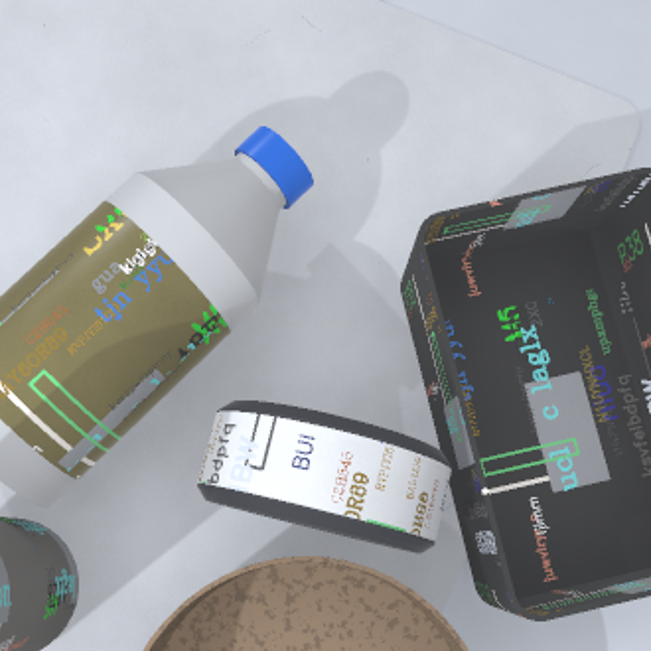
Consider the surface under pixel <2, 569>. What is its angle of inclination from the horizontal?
90°
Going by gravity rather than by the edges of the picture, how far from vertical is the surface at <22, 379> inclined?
83°
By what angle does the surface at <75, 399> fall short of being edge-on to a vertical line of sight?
53°
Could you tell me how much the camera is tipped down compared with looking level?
77°
